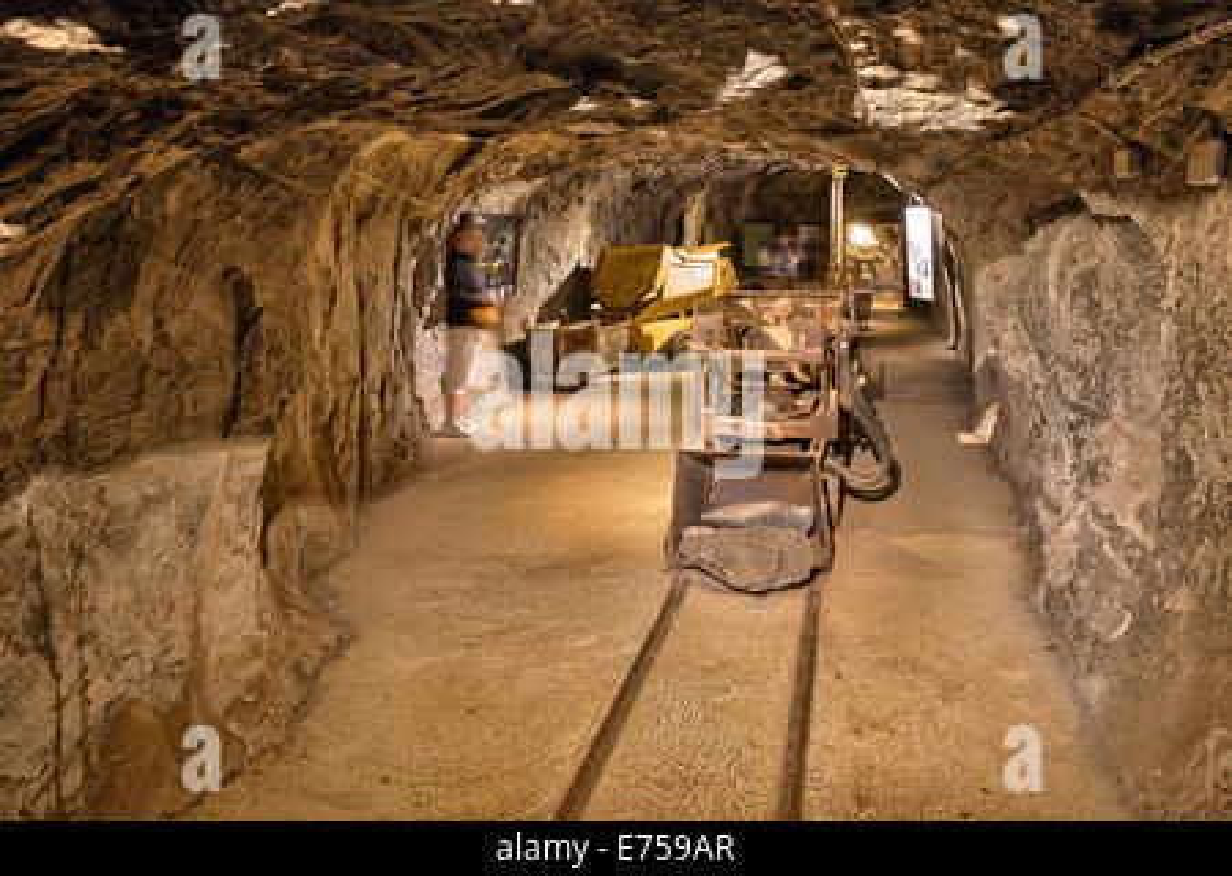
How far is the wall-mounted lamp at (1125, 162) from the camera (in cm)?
368.8
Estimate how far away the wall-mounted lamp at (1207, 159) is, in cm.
320.3
